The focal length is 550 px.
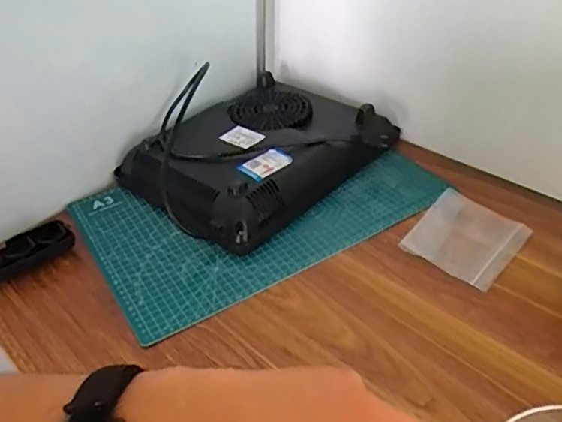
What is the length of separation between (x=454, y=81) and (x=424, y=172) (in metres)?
0.13

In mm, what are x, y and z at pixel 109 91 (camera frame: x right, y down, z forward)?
(-217, -151, 693)

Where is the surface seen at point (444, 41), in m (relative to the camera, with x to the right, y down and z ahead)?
(0.226, -0.234, 0.757)

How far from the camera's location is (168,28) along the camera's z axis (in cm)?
75.6

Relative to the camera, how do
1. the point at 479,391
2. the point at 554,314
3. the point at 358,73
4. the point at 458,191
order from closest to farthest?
the point at 479,391, the point at 554,314, the point at 458,191, the point at 358,73

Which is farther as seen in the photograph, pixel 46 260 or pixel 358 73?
pixel 358 73

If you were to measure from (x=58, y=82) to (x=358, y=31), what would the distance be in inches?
17.12

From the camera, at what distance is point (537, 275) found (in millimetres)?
600

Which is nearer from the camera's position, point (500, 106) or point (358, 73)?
point (500, 106)

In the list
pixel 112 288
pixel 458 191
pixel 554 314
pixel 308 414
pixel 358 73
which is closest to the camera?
pixel 308 414

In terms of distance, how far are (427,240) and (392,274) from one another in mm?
66

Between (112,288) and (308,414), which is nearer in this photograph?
(308,414)

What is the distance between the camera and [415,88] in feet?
2.61

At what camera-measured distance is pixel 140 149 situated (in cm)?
76.4

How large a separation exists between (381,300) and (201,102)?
1.508 feet

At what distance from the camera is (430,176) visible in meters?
0.76

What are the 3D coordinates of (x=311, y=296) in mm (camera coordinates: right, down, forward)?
(33, 94, 601)

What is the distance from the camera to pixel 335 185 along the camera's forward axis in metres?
0.77

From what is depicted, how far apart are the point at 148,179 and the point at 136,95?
0.378 feet

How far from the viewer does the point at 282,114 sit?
820 mm

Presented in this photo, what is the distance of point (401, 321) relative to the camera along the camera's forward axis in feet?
1.86

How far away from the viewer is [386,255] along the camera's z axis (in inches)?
25.51

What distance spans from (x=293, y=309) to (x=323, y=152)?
258 millimetres
